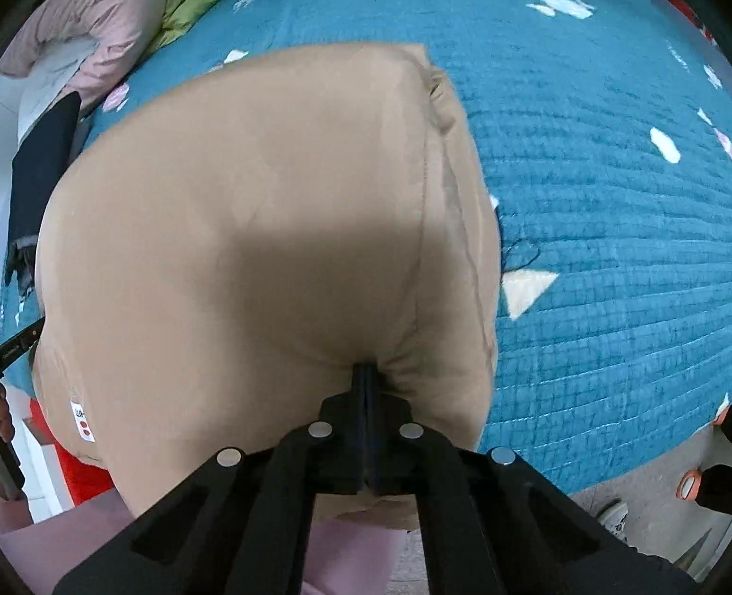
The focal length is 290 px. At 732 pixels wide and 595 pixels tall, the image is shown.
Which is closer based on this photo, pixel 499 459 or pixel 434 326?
pixel 499 459

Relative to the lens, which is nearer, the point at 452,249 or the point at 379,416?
the point at 379,416

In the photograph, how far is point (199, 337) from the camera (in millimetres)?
123

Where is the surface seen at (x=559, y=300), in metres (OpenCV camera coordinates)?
(0.100, 0.001, 0.127)

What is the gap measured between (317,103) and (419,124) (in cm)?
5.0

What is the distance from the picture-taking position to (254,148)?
121mm

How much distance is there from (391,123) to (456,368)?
0.346ft

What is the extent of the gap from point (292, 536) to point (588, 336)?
0.156 m

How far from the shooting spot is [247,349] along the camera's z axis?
12.0 cm

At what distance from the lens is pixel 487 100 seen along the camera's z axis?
151mm

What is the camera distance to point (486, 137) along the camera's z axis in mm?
147

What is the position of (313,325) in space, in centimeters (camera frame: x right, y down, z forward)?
(-2.1, 1.1, 11.7)

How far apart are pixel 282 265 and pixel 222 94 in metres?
0.115

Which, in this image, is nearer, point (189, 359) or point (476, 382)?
point (476, 382)

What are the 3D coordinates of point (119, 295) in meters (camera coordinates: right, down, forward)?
(-0.148, -0.002, 0.129)

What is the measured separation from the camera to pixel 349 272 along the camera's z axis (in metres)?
0.113

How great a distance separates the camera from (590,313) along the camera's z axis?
121 mm

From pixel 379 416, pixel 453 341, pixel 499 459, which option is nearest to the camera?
pixel 499 459

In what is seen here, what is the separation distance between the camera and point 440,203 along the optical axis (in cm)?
10.8

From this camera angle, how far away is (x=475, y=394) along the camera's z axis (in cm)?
10.1

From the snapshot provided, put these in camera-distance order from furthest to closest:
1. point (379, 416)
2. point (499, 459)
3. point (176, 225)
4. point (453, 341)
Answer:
point (176, 225), point (453, 341), point (379, 416), point (499, 459)

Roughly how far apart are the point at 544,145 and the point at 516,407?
155 millimetres

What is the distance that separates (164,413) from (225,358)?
57 mm
